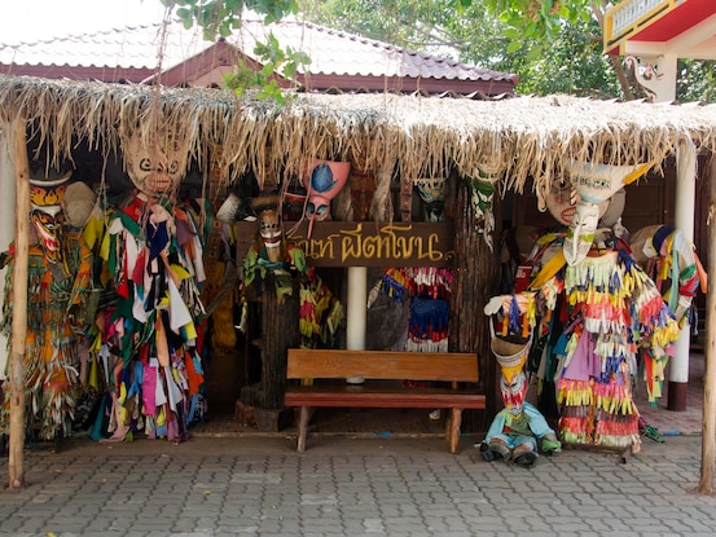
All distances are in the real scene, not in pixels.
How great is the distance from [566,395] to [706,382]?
98 cm

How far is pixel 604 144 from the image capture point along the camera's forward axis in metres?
4.91

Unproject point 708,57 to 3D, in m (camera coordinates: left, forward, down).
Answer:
(-4.02, 8.34, -2.42)

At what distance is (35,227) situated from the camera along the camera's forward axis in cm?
496

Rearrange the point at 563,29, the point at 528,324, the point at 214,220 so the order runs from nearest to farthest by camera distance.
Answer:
the point at 528,324
the point at 214,220
the point at 563,29

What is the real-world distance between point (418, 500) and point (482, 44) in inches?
403

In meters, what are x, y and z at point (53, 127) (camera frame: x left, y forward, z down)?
(1.89, 4.44, -0.87)

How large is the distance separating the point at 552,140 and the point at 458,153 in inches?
24.2

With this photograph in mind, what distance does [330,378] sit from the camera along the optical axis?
5.81 m

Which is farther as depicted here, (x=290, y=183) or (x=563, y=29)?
(x=563, y=29)

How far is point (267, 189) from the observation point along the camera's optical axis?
567 centimetres

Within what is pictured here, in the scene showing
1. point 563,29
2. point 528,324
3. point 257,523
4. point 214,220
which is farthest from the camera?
point 563,29

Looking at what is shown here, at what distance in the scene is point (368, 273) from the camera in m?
6.60

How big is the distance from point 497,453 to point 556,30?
2.97 m

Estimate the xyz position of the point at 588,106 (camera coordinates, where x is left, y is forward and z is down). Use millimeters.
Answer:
(-1662, 5233, -1168)

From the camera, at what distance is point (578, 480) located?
4761mm

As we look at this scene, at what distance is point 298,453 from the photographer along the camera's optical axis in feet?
17.1

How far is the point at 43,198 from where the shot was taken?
498 centimetres

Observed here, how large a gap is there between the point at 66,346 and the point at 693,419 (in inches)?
201

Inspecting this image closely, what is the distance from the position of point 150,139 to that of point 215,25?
0.83 meters

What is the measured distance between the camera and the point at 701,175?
25.3ft

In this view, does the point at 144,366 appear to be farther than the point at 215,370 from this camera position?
No
